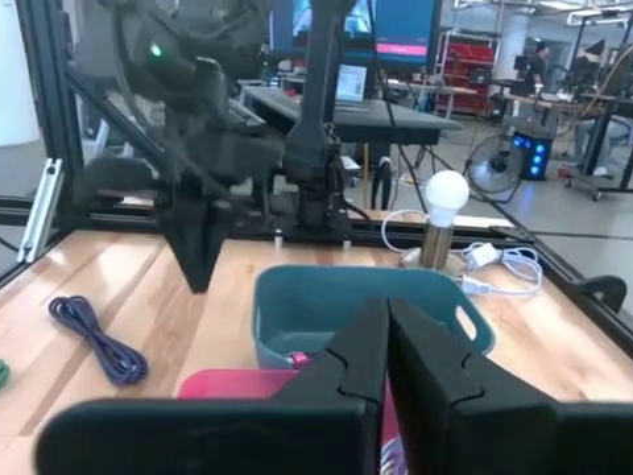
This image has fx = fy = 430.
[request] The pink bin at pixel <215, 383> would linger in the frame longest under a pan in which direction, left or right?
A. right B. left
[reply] B. left
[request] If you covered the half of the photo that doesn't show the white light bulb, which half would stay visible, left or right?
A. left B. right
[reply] B. right
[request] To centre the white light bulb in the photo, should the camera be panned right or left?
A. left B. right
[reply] B. right
